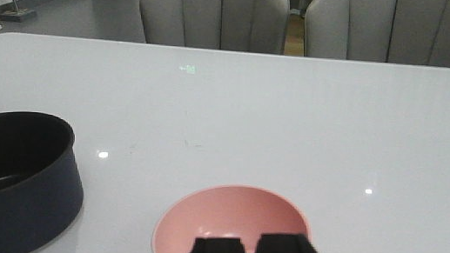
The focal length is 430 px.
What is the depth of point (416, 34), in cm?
119.6
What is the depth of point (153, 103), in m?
0.724
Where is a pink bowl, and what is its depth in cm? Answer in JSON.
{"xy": [241, 212], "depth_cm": 42.2}
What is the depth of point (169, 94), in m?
0.750
